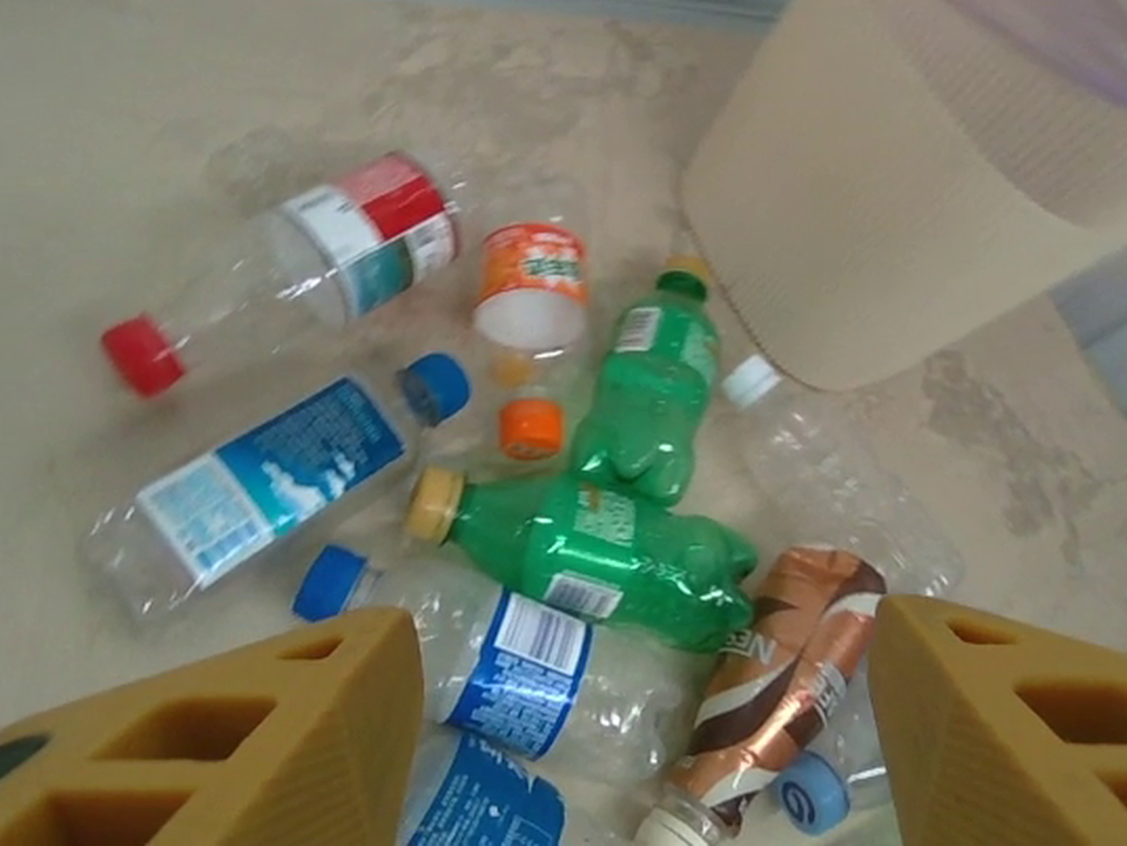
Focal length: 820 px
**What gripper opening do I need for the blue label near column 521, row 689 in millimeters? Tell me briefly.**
Probably around 41 millimeters.

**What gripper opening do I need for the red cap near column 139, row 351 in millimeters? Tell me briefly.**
Probably around 21 millimeters.

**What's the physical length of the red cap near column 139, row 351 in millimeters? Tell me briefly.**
Around 31 millimeters, longest side.

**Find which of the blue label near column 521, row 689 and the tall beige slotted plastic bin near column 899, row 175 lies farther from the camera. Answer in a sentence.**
The tall beige slotted plastic bin sits farther back.

